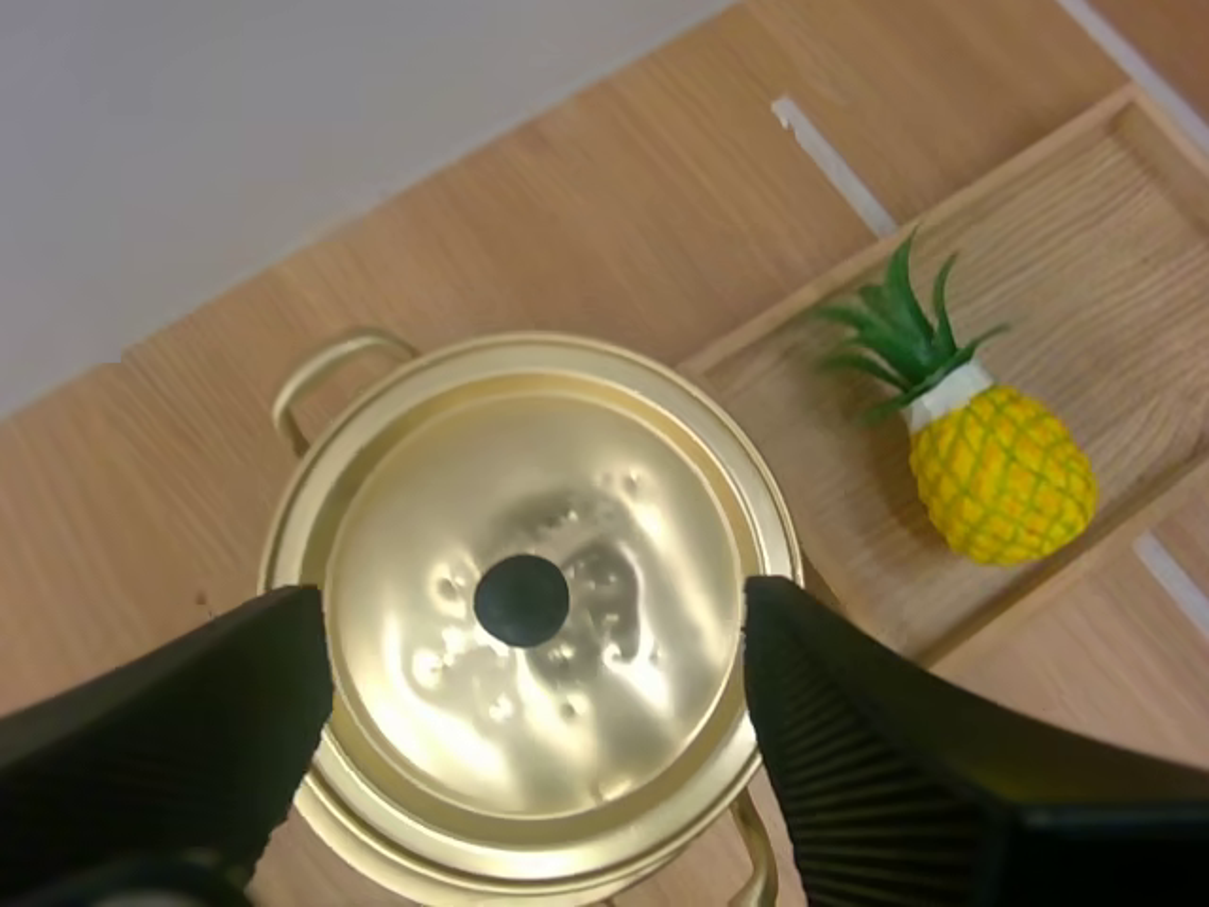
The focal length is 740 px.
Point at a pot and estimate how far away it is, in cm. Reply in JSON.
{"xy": [531, 524], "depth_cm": 23.8}
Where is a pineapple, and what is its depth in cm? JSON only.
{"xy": [1005, 480], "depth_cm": 25.5}
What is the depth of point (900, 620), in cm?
29.9
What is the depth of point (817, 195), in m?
0.350
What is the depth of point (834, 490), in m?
0.310
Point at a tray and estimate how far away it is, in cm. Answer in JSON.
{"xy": [1081, 240], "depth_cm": 33.8}
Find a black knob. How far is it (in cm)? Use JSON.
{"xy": [522, 596], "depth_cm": 22.2}
